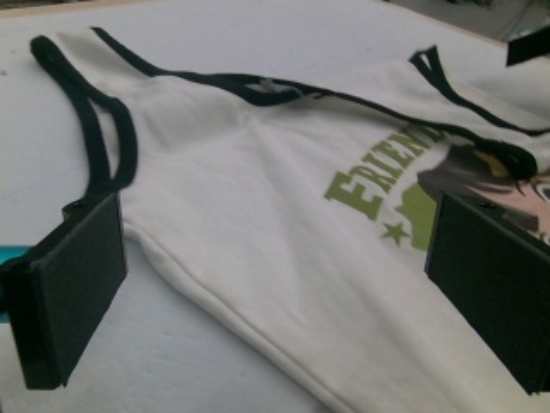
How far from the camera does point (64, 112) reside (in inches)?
8.18

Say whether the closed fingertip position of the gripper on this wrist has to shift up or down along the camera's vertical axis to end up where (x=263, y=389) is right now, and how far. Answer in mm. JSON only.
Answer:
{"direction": "down", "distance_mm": 51}

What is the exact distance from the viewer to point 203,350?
12.5 cm

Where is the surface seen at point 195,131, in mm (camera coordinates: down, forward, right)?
(-45, 221, -48)

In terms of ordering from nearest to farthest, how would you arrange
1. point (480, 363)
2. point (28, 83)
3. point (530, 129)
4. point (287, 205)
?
point (480, 363)
point (287, 205)
point (28, 83)
point (530, 129)

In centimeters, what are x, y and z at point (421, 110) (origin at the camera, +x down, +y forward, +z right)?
(-7.3, 29.5, 11.1)

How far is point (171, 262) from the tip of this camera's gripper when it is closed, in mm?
52

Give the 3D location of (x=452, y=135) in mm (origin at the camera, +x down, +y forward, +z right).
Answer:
(-50, 275, 125)

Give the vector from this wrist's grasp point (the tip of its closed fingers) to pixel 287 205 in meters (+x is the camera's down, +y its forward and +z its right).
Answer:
(-0.008, 0.075, 0.006)

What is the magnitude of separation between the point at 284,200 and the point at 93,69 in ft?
0.571

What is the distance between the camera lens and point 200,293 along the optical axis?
5.37 inches

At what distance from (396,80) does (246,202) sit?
0.683 feet

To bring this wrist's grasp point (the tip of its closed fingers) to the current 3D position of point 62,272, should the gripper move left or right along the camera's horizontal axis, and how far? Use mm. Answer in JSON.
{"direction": "left", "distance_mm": 39}

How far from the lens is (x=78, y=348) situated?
0.070 meters

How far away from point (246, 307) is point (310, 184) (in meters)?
0.088

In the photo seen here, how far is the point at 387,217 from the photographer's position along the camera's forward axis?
0.646ft

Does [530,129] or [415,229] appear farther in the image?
[530,129]

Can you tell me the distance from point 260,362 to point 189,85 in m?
0.186

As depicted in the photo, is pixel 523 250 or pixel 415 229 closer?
pixel 523 250

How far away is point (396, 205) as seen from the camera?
0.204 metres

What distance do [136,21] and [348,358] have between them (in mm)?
340

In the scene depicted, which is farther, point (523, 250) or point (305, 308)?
point (305, 308)

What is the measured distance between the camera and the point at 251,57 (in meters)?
0.326

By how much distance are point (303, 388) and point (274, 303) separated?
0.104 ft

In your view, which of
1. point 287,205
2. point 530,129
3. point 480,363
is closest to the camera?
point 480,363

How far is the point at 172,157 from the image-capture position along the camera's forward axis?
197mm

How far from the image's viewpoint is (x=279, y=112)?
25.7 cm
